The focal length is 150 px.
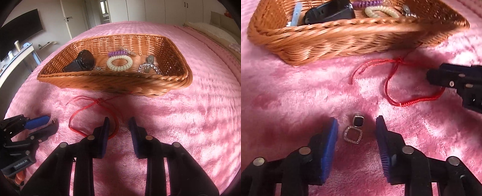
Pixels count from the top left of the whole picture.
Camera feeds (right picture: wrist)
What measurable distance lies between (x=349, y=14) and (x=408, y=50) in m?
0.10

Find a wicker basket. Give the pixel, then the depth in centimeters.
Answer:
(332, 43), 13.8 centimeters

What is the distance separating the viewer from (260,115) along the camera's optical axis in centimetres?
12.0

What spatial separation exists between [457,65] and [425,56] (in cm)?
5.0

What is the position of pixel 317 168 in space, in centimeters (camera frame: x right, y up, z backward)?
(-2.2, -3.6, -7.0)

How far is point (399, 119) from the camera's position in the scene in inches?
5.40

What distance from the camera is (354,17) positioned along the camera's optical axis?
0.16 meters

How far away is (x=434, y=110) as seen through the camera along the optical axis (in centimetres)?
14.7

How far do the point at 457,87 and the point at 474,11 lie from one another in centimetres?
65.5

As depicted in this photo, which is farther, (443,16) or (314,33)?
(443,16)

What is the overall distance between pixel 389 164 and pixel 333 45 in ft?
0.39

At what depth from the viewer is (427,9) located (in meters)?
0.23

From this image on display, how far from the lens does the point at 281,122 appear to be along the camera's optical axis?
12.0 cm

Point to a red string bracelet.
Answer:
(395, 78)

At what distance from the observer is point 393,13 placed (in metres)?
0.22

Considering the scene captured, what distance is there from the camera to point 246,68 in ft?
0.48

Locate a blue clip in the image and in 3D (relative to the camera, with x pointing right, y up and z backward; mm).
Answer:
(296, 14), at (-100, 126, -196)

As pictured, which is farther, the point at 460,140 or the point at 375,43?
the point at 375,43

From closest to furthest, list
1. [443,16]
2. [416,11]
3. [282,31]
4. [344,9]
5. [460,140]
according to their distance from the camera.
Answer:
[282,31]
[460,140]
[344,9]
[443,16]
[416,11]

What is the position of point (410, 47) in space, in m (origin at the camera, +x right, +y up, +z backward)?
(0.069, 0.069, -0.199)
